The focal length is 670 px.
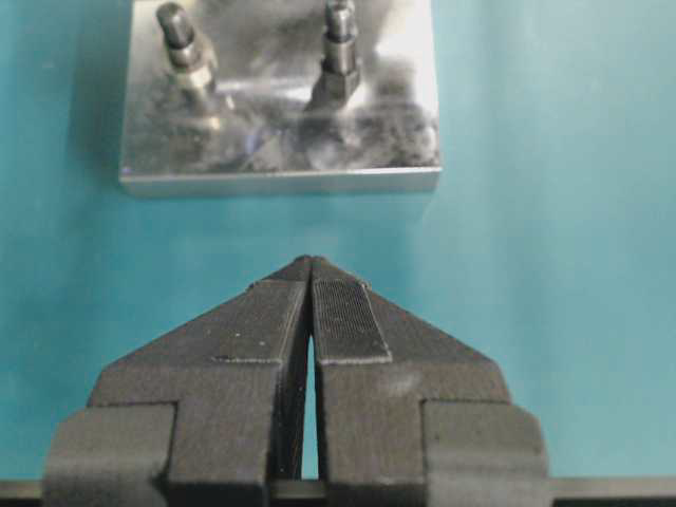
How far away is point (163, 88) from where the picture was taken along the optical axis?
325 mm

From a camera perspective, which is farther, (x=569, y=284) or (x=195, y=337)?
(x=569, y=284)

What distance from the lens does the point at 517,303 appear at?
305 mm

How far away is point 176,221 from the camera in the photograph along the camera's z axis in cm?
32.4

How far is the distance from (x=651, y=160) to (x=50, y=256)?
0.293 meters

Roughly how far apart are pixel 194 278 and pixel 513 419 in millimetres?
253

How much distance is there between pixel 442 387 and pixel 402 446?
1.0cm

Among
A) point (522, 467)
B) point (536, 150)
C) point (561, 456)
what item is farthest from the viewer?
point (536, 150)

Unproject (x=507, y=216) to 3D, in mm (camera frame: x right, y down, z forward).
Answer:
(86, -16, 318)

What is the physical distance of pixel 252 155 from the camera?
0.312 metres

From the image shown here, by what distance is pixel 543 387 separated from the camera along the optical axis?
0.294m

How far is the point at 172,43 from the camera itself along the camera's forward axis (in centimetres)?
29.3

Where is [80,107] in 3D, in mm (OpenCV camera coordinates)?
(-126, -73, 345)

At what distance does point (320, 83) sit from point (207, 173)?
70 mm

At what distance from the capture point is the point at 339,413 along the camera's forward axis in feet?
0.254

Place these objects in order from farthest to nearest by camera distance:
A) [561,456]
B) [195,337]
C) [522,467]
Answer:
[561,456] → [195,337] → [522,467]

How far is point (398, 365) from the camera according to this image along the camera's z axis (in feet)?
0.274

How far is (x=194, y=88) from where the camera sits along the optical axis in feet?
1.052

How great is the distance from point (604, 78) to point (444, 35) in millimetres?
84

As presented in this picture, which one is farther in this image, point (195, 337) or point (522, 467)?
point (195, 337)

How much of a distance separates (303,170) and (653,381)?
181 mm

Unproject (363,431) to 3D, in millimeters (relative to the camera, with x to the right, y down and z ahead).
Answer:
(4, 20, 75)
